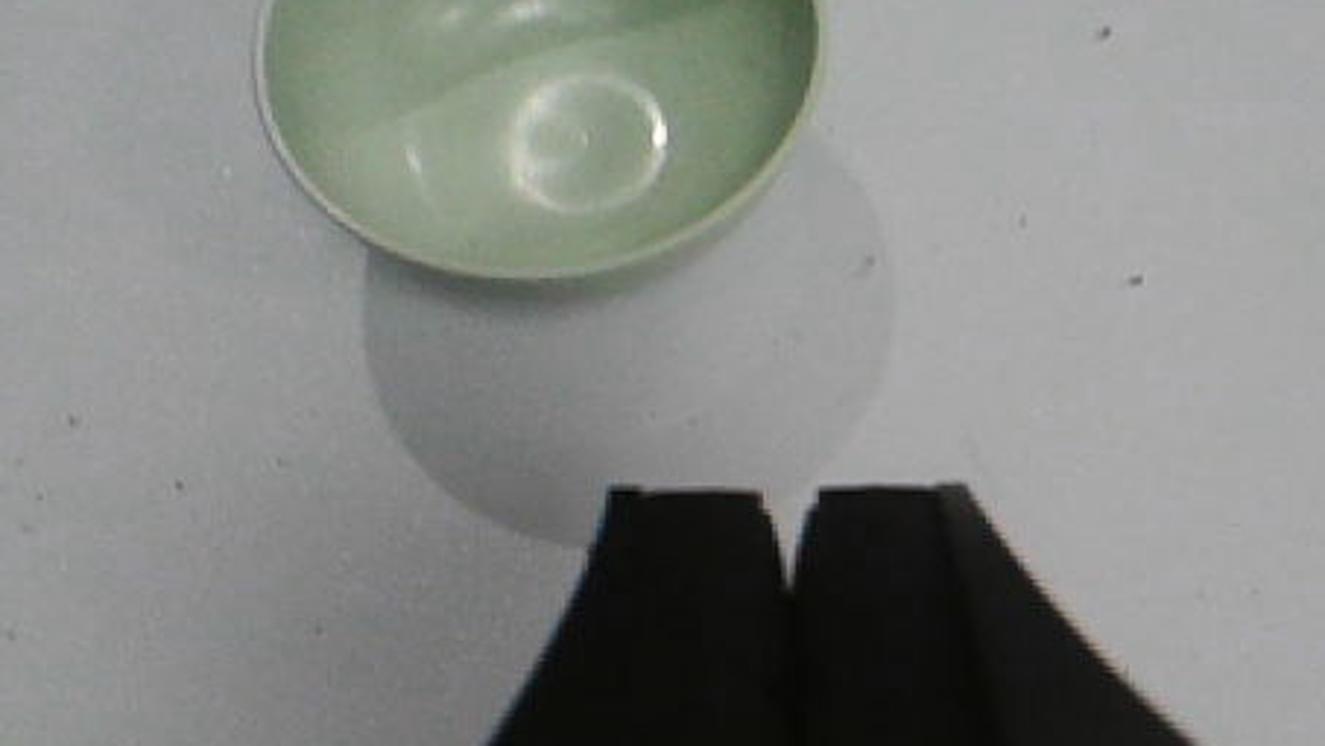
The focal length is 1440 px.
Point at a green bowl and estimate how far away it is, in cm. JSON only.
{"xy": [542, 57], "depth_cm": 41.3}
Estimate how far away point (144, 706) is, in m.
0.324
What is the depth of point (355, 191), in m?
0.370
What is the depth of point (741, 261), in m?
0.382
